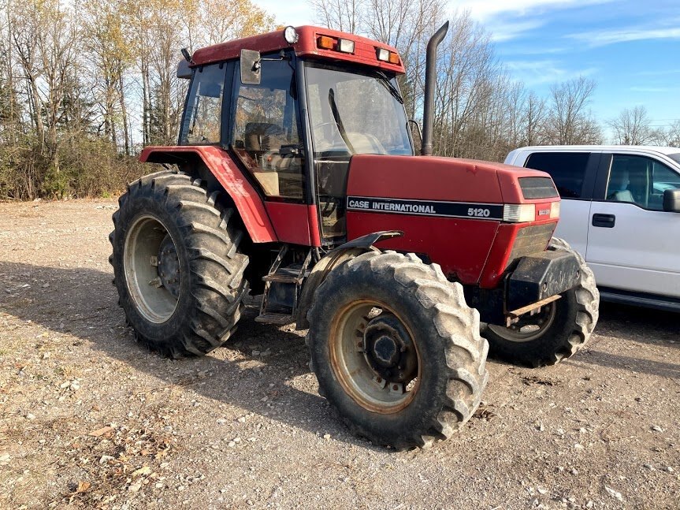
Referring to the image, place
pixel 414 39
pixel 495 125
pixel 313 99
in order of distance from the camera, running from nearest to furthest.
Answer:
pixel 313 99 < pixel 414 39 < pixel 495 125

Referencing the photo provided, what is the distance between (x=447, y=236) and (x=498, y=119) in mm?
27790

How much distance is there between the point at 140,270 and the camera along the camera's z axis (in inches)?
196

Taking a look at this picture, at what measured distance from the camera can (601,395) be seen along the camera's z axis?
13.4 feet

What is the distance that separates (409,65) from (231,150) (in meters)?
20.0

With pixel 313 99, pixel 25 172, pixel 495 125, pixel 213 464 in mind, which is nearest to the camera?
pixel 213 464

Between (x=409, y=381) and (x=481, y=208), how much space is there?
3.92 feet

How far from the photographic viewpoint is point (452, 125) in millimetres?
26953

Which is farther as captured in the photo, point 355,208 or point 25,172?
point 25,172

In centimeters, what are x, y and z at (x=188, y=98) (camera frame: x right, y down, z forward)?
(-139, -143, 505)

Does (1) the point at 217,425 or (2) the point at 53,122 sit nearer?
(1) the point at 217,425

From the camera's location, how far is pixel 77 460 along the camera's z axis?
3023mm

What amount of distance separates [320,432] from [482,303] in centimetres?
142

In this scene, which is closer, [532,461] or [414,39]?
[532,461]

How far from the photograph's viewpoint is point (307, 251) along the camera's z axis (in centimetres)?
437

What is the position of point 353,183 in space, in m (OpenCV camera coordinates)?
(0.10, -0.52, 4.02)

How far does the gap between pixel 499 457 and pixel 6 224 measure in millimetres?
12257

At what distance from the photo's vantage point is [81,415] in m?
3.56

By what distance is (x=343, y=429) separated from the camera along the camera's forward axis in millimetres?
3422

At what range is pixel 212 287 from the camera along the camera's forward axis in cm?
412

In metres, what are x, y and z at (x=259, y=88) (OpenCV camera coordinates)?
(-0.63, -1.31, 4.32)

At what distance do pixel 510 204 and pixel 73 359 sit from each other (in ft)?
11.7

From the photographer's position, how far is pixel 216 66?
4.76m
